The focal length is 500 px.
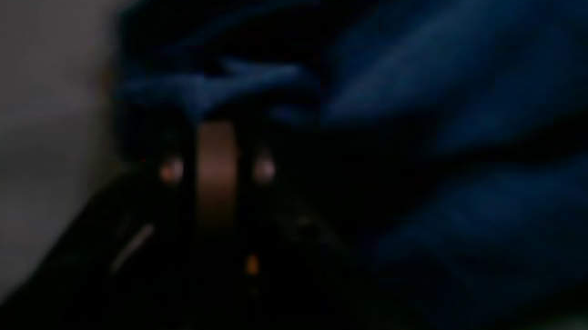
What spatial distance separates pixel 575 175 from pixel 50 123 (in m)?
0.172

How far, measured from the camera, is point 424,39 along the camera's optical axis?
5.78 inches

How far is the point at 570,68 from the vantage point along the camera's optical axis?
147mm

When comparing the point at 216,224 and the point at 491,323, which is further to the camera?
the point at 491,323

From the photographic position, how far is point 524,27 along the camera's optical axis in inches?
5.83

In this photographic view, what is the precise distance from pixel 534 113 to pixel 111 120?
0.443 ft

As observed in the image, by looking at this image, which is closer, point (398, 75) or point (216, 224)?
point (216, 224)

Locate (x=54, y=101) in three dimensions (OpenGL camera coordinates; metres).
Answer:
(-0.092, 0.025, -0.180)

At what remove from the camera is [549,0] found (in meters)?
0.150

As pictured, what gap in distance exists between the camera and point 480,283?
5.68 inches

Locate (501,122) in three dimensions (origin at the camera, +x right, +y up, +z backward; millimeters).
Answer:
(56, 11, -148)

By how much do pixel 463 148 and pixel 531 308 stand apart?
5.0 cm

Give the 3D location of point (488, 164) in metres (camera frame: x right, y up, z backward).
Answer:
(0.053, 0.000, -0.148)

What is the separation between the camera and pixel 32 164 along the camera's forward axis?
17.6cm

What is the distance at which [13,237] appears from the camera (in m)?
0.170

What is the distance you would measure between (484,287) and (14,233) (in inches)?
6.26

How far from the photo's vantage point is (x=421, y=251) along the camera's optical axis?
14.3 centimetres

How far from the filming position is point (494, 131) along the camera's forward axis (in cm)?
14.8

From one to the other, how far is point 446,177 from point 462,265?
25 mm

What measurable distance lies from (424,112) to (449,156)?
0.048 ft
